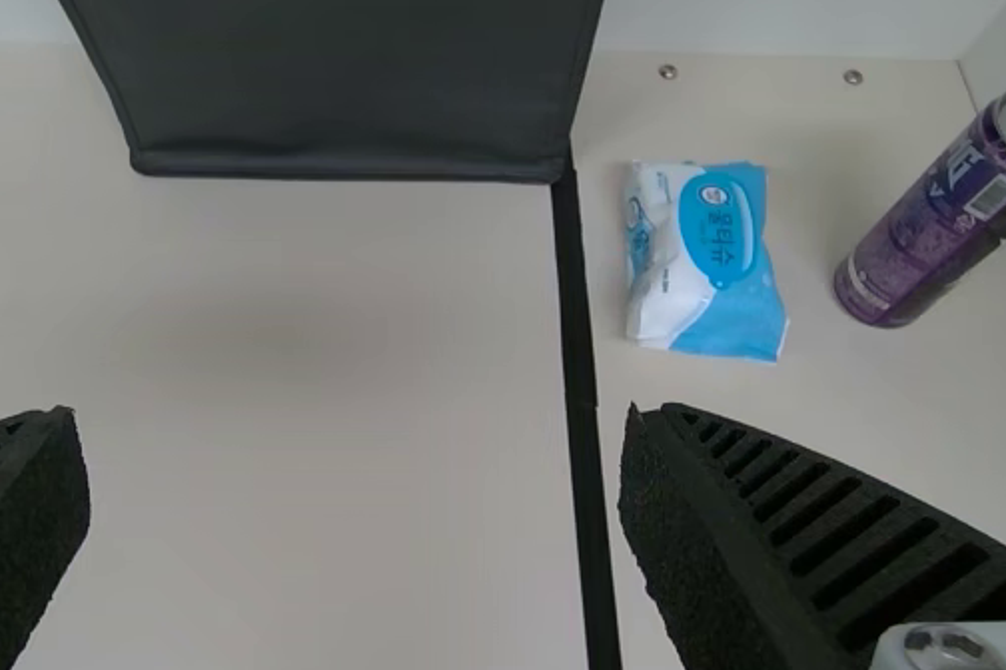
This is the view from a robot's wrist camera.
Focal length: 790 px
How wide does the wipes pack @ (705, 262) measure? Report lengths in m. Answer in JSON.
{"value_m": 0.09}
